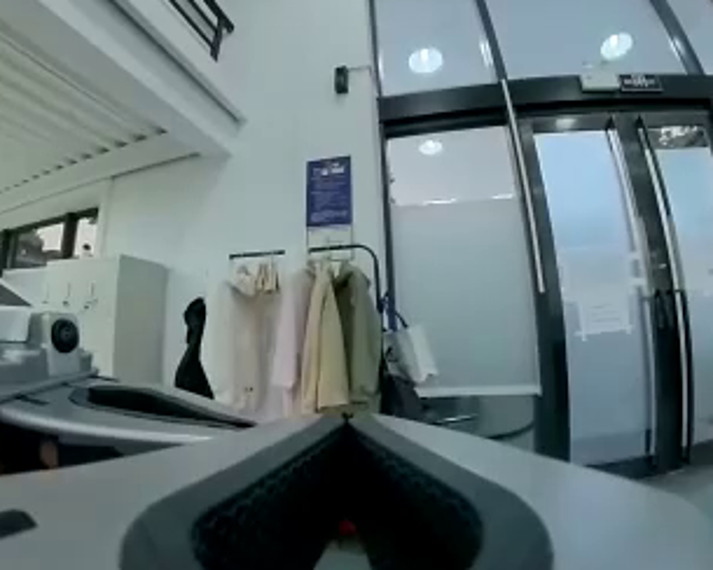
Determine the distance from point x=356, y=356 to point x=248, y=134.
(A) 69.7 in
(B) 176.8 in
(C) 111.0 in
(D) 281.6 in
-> A
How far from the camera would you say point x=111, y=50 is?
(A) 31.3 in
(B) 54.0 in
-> B
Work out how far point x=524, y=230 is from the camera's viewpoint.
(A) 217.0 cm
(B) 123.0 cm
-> A
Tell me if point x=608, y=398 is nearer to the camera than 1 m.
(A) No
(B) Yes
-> A
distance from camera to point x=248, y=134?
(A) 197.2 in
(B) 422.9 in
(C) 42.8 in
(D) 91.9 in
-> D
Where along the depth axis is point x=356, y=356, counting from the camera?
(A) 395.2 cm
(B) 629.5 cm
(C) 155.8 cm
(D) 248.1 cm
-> C
